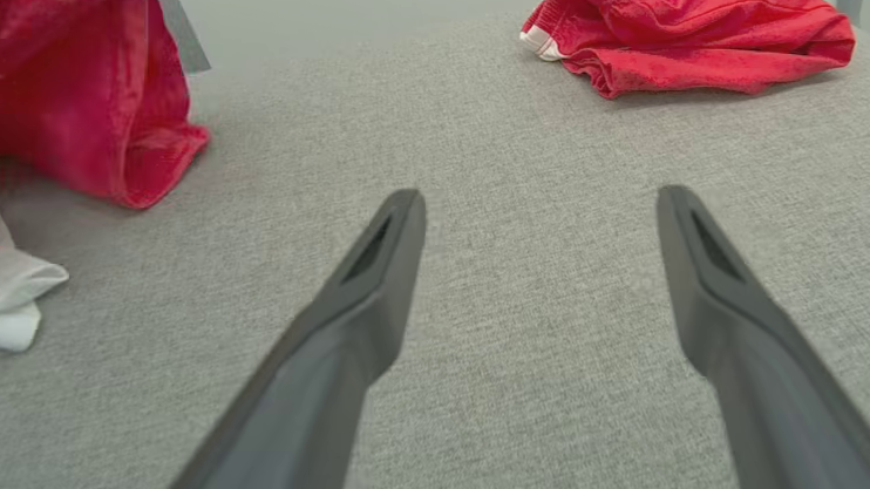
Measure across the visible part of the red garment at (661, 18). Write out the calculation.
Physical span: about 17.8 cm
Endpoints: (525, 23), (838, 12)
Span in the image = sqrt((838 - 525)^2 + (23 - 12)^2) = 313 px
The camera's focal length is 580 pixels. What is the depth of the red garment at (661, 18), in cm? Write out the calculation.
Distance from the camera = focal length * physical span / span in the image = 580 * 17.8 / 313 = 33.0 cm
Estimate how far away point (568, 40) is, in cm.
35.7
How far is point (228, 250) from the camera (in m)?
0.249
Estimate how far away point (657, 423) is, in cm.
17.8
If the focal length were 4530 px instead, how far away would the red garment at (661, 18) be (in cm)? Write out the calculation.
Distance from the camera = focal length * physical span / span in the image = 4530 * 17.8 / 313 = 257.6 cm
